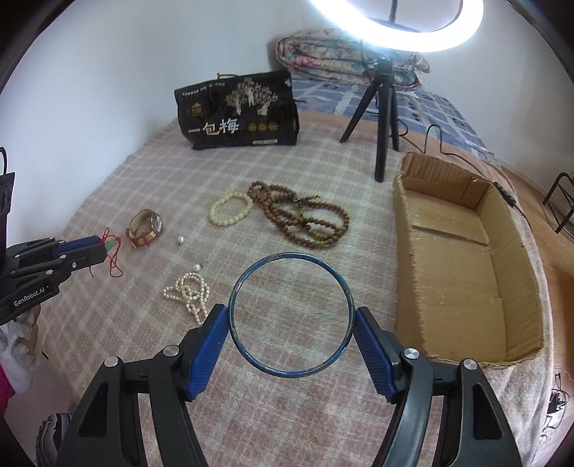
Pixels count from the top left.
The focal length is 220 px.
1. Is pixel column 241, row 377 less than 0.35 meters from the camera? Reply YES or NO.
YES
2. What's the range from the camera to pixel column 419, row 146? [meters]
0.389 meters
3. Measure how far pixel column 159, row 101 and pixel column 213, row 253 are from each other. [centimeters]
56.7 centimeters
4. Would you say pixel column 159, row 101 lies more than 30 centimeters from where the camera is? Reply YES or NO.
YES
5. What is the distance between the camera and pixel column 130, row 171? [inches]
15.6 inches
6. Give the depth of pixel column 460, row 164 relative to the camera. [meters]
0.353 meters
